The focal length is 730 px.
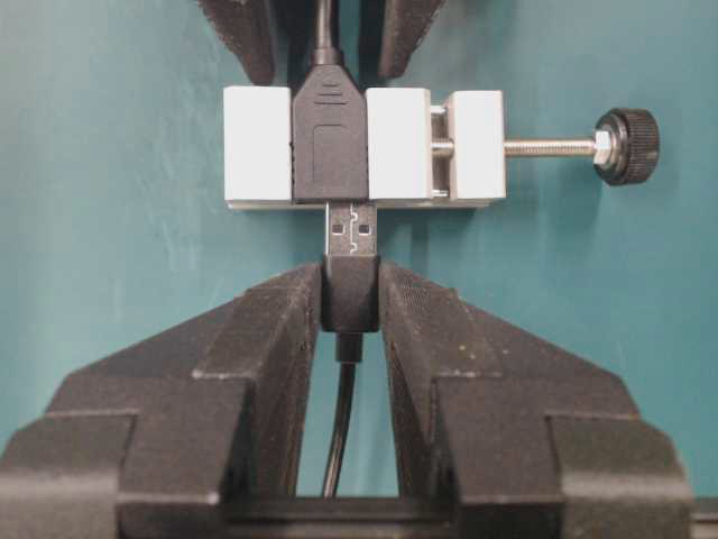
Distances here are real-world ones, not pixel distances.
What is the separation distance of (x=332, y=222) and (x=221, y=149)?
0.035 meters

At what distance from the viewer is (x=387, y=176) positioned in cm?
15.4

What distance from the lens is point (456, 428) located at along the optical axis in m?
0.080

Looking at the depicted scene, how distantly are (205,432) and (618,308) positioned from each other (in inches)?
5.46

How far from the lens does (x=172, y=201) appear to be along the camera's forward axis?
0.180m

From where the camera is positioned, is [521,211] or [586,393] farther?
[521,211]

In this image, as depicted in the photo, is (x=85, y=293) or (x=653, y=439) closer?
(x=653, y=439)

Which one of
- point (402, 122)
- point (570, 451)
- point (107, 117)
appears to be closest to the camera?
point (570, 451)

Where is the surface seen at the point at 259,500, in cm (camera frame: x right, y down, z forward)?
(-1.0, 2.4, 7.9)

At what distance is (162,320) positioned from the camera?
7.15 inches

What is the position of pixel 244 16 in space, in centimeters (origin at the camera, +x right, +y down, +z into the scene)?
(-2.1, -4.9, 13.5)

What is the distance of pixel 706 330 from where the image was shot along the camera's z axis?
189 mm

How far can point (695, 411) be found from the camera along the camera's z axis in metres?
0.190

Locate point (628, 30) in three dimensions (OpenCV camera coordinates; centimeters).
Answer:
(6.9, -6.3, 18.5)

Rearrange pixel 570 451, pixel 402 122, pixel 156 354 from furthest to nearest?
pixel 402 122 → pixel 156 354 → pixel 570 451

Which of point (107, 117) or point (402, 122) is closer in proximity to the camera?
point (402, 122)

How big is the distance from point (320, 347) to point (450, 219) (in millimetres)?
46

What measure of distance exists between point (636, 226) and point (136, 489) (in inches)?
6.06

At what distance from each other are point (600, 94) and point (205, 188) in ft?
0.335

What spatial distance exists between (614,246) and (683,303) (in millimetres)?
24

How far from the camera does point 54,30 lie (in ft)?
0.579

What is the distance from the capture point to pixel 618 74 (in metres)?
0.185

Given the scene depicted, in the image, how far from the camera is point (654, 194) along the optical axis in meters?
0.187
